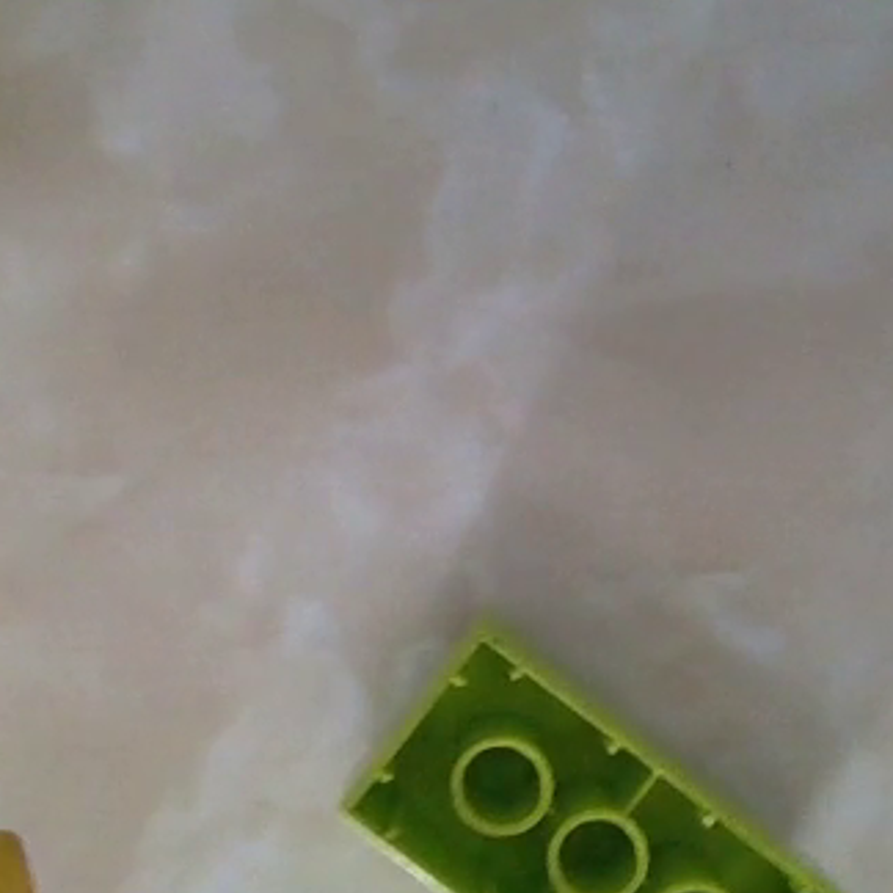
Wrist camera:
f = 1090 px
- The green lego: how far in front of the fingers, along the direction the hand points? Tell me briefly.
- 4.4 centimeters forward.
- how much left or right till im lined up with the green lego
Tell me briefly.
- 1.9 centimeters right.
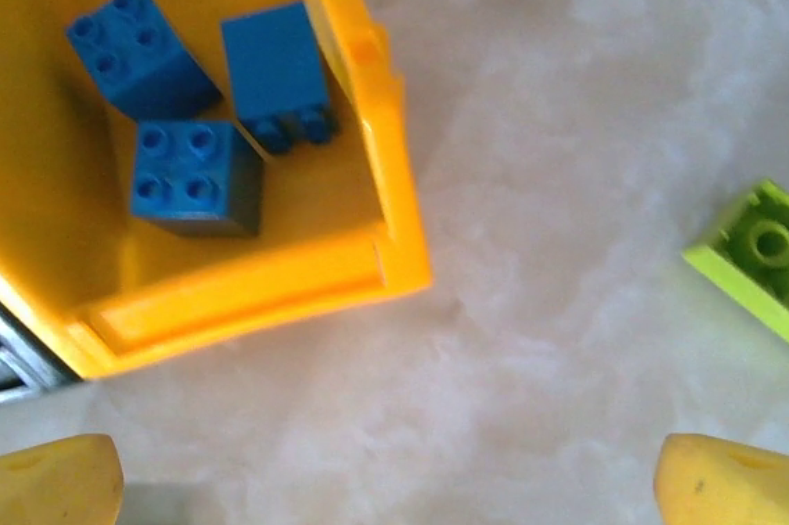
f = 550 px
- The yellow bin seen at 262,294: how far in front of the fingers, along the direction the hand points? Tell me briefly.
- 8.0 centimeters forward.
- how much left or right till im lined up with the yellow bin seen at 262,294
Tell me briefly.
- 3.9 centimeters left.
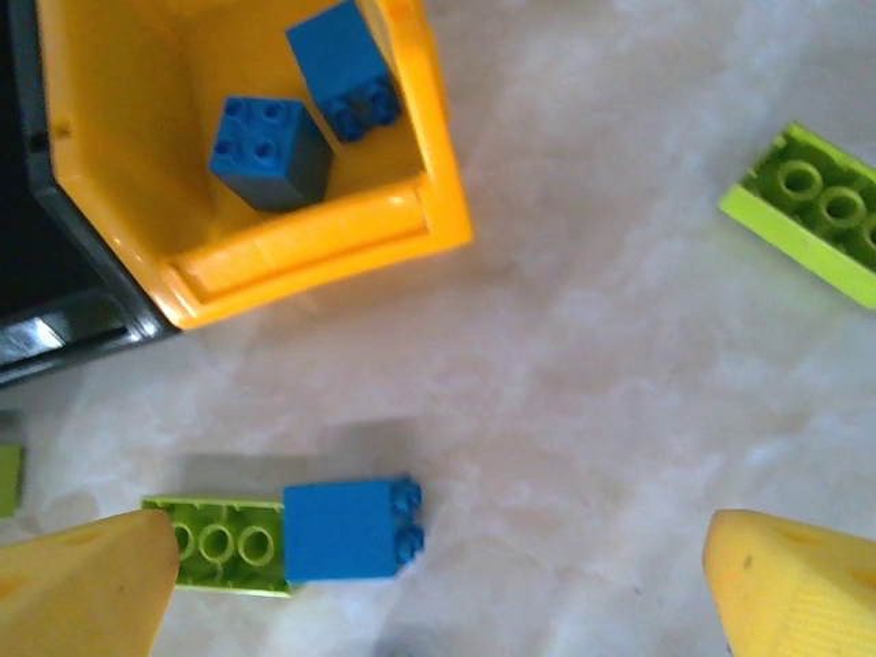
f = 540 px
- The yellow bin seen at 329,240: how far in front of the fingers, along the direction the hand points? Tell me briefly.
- 12.0 centimeters forward.
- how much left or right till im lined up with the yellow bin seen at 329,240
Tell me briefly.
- 3.9 centimeters left.
